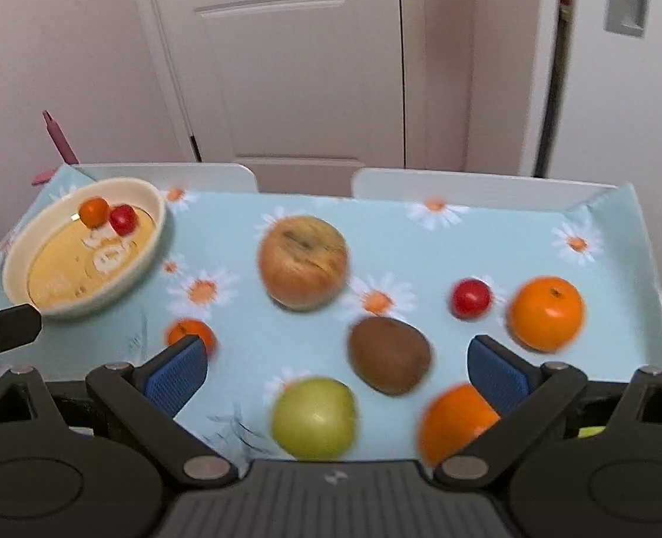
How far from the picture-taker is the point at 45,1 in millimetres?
773

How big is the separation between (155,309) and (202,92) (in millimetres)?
1187

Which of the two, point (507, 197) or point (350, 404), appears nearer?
point (350, 404)

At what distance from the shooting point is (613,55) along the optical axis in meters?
0.330

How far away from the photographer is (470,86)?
3.783 ft

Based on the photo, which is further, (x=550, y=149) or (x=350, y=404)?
(x=550, y=149)

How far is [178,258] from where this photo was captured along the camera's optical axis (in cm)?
41.3

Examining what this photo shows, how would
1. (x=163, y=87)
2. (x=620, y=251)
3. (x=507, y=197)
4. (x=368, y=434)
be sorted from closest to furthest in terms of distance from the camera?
(x=368, y=434), (x=620, y=251), (x=507, y=197), (x=163, y=87)

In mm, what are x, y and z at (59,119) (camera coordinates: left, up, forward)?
(709, 373, 938)

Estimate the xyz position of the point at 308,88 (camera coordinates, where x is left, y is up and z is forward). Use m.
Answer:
(0.068, 0.549, 1.268)

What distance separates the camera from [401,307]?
348 millimetres

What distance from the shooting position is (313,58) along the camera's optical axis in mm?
1187

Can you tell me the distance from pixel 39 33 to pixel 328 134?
36.96 inches

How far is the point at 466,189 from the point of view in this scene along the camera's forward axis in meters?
0.404

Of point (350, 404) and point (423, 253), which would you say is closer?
point (350, 404)

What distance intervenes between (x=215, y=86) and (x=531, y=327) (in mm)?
1321

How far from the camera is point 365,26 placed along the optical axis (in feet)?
3.562

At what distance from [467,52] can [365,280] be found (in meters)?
0.992

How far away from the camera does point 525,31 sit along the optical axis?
392mm

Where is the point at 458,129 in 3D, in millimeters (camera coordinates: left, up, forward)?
(-395, 425, 1273)

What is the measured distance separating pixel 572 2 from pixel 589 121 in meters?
0.131

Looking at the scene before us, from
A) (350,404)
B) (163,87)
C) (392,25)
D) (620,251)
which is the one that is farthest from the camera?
(163,87)

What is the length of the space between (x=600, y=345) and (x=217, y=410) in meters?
0.294
